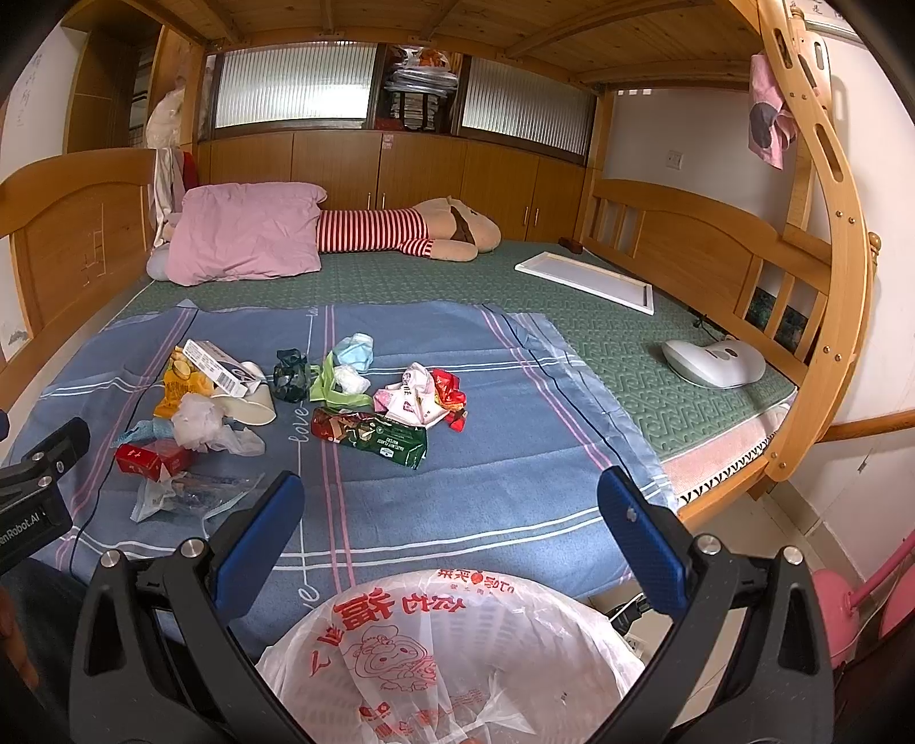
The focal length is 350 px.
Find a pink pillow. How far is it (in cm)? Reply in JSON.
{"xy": [236, 230], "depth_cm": 85.0}
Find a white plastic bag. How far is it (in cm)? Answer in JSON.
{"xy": [449, 655], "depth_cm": 25.7}
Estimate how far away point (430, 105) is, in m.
1.35
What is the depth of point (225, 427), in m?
0.34
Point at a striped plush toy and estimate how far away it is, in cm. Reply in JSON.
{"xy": [440, 228], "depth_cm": 118.8}
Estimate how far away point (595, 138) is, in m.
1.45
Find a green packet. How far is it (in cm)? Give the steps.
Location: (370, 432)
Edges: (312, 413), (426, 451)
Size in pixels = √((426 - 312)² + (451 - 413)²) = 120 px
Physical size ≈ 14.3 cm
Depth = focal length · physical size / size in pixels = 350 · 14.3 / 120 = 41.7 cm
